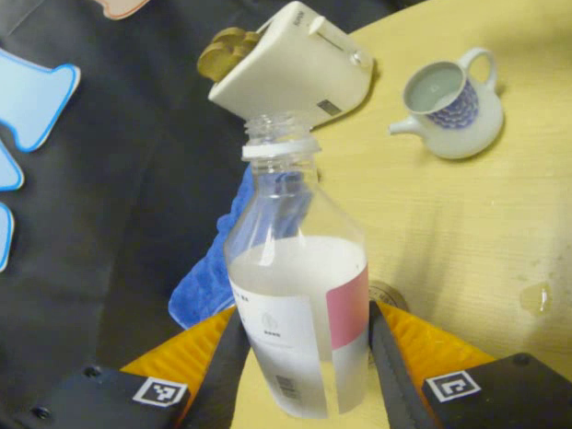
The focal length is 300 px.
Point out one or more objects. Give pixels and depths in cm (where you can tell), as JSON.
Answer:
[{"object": "white teapot", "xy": [454, 107], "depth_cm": 16.0}, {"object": "water bottle", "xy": [302, 286]}, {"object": "round coaster", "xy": [390, 295], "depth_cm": 21.9}]

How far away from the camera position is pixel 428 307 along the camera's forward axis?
7.49 inches

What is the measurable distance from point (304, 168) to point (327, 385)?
0.363 feet

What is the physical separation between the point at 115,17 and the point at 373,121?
493 mm

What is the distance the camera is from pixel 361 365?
0.122 m

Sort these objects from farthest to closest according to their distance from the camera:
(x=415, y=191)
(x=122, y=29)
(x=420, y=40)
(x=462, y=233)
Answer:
1. (x=122, y=29)
2. (x=420, y=40)
3. (x=415, y=191)
4. (x=462, y=233)

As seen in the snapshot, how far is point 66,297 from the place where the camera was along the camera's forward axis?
36.4 cm

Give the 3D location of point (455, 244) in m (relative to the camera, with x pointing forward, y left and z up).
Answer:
(0.195, -0.127, -0.029)

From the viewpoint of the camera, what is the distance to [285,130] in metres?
0.099

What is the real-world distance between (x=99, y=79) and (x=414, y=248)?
1.653 feet

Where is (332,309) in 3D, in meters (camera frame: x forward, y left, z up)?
(0.102, -0.017, -0.040)

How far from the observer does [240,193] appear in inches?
17.48

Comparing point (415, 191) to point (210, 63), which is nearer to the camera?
point (415, 191)

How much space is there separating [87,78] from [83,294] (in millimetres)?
390

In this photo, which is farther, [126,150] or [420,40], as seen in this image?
[126,150]

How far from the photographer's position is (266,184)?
0.344 ft

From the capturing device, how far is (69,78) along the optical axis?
0.322 meters

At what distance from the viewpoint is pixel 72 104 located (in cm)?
33.5
